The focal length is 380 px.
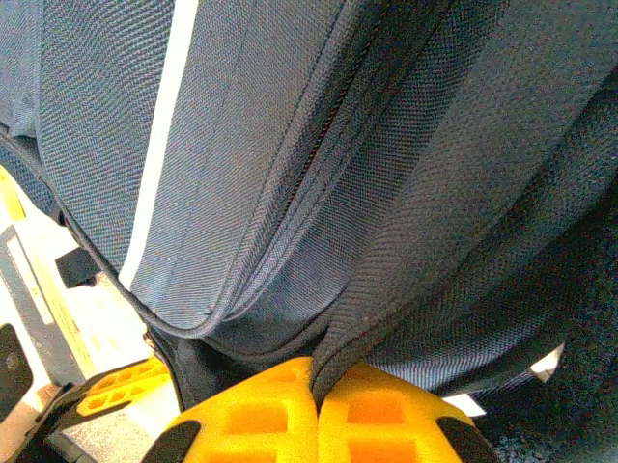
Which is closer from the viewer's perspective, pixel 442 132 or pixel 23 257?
pixel 442 132

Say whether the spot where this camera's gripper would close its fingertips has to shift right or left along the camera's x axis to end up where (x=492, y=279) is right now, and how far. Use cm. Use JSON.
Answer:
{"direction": "right", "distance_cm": 3.9}

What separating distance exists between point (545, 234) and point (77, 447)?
0.234 metres

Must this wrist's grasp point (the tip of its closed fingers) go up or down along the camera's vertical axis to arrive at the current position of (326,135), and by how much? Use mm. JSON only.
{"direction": "up", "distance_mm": 56}

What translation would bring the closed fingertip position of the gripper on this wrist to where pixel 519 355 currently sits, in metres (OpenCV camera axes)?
(0.052, -0.004, 0.003)

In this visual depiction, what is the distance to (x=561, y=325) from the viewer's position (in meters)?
0.091

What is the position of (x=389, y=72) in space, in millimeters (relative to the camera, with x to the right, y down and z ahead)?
(16, -32, 75)

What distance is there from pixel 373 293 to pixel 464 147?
32mm

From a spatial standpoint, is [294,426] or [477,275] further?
[477,275]

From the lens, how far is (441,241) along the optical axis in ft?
0.222

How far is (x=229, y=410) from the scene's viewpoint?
67 millimetres

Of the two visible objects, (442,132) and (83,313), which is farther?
(83,313)

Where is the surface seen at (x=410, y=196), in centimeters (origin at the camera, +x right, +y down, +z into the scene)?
(1.9, -0.7, 7.2)

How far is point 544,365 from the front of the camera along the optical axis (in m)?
0.100

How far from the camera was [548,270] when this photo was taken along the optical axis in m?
0.086

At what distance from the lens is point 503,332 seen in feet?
0.307

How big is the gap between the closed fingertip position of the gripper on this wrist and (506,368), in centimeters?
5.0

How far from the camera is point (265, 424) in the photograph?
71 mm

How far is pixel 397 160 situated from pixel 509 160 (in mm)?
27

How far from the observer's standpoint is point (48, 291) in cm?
38.8

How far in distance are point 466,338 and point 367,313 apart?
1.45 inches

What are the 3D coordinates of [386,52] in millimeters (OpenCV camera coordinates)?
(14, -34, 72)

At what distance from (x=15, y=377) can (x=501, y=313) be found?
25.7 cm

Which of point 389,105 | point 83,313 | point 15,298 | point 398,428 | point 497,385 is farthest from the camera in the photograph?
point 15,298

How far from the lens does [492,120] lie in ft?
0.203

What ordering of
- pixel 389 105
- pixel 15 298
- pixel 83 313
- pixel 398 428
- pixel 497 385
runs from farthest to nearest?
pixel 15 298, pixel 83 313, pixel 497 385, pixel 389 105, pixel 398 428
